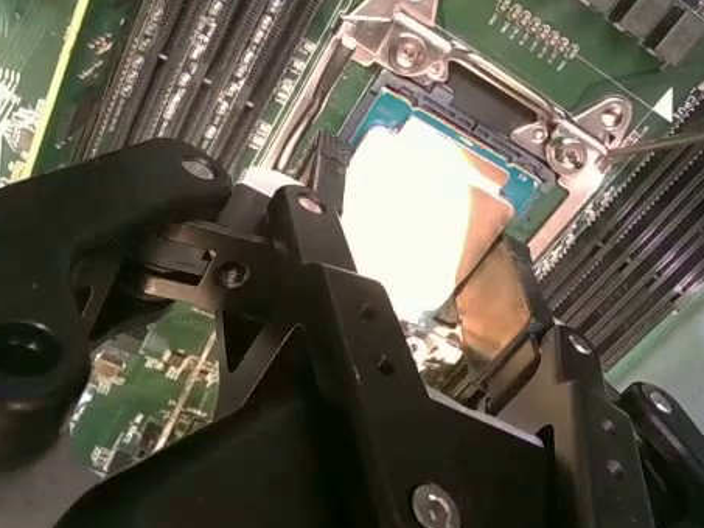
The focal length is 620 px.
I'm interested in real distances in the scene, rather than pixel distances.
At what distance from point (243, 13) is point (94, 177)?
58mm

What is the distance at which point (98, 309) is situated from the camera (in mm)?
91

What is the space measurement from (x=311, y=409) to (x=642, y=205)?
11.5 cm

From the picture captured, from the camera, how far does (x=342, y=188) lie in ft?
0.422

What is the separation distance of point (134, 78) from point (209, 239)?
5.8 centimetres

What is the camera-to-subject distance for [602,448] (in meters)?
0.088

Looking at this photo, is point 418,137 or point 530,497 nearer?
point 530,497

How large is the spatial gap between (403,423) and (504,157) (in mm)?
88

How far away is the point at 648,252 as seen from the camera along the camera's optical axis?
16.1 centimetres

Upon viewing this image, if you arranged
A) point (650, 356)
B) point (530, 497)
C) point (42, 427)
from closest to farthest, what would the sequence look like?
point (42, 427) < point (530, 497) < point (650, 356)

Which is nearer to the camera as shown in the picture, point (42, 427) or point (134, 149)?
point (42, 427)

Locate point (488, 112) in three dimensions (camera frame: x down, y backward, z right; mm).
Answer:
(-35, -139, 32)

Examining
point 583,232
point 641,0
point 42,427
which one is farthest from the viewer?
point 583,232

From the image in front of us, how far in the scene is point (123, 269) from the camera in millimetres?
97

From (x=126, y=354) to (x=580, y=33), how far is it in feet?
0.495

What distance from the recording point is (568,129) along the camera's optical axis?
5.50 inches

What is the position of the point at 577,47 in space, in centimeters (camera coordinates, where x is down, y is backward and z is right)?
(-4.8, -13.2, 5.0)

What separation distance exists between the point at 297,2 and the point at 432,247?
6.3 centimetres

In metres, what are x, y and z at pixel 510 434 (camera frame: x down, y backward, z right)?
(0.025, -0.091, 0.024)

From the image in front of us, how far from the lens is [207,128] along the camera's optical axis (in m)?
0.144

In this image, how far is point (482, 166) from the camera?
14.1cm

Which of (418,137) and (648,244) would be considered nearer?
(418,137)

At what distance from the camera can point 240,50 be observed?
0.134m
